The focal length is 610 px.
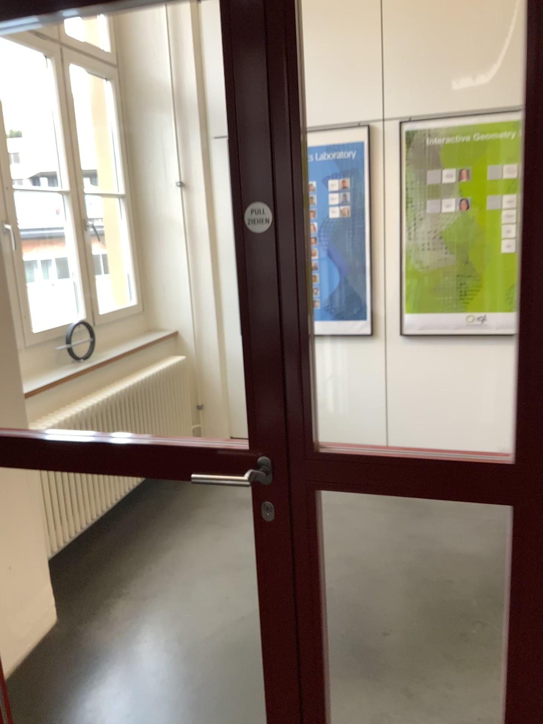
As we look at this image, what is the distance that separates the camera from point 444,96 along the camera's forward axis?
11.6 feet

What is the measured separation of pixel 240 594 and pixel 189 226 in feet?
8.14

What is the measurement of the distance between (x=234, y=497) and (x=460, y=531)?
1311 mm

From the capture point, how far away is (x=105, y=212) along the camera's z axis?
4.25 metres

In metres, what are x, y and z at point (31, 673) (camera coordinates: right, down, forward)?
(-0.89, 1.19, 2.27)

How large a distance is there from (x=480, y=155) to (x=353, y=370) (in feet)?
5.01

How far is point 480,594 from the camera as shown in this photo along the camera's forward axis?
2594 millimetres

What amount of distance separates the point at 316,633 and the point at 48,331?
94.3 inches

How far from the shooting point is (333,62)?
12.0ft

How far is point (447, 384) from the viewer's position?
389 cm

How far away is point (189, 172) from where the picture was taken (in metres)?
4.06

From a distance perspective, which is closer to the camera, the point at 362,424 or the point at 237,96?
the point at 237,96

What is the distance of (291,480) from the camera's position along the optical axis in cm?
137

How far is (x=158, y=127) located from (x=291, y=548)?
11.1 feet

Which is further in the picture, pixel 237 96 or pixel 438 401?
pixel 438 401

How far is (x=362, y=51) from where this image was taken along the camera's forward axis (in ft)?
11.8

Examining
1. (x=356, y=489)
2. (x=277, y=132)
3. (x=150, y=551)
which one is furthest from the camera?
(x=150, y=551)

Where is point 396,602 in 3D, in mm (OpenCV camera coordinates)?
(527, 1042, 2547)

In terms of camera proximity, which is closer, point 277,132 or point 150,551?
point 277,132

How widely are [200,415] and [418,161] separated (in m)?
2.25

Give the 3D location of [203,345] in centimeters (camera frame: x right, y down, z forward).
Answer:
(-48, -6, 433)

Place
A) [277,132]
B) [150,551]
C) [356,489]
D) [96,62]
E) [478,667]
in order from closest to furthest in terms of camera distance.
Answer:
[277,132]
[356,489]
[478,667]
[150,551]
[96,62]

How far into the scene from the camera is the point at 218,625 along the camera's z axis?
2.47m
